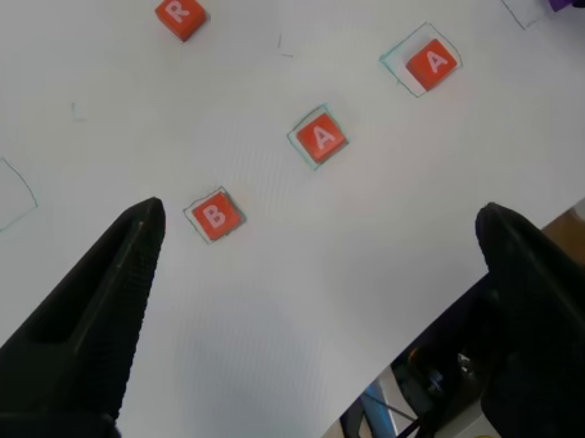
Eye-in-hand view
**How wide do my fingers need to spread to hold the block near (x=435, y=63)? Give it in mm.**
33 mm.

